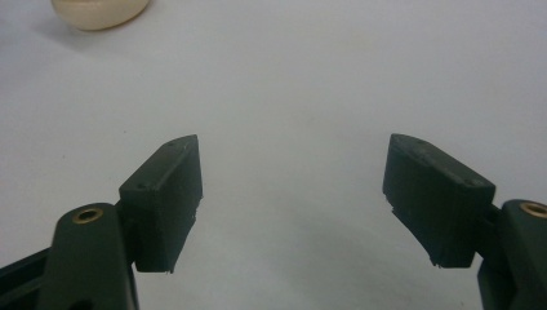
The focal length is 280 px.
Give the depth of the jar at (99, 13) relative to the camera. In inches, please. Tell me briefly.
Roughly 11.1 in from the viewpoint.
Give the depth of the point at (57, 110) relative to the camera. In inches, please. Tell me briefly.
Roughly 9.1 in from the viewpoint.
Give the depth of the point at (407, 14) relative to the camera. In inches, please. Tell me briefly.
Roughly 9.9 in from the viewpoint.
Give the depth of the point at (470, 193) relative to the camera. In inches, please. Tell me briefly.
Roughly 2.7 in from the viewpoint.
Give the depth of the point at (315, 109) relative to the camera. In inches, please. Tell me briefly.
Roughly 7.8 in from the viewpoint.
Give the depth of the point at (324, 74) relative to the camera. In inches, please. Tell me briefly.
Roughly 8.6 in from the viewpoint.
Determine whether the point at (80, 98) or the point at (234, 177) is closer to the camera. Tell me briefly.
Should be the point at (234, 177).
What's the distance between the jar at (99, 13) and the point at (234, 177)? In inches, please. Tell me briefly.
roughly 9.6 in
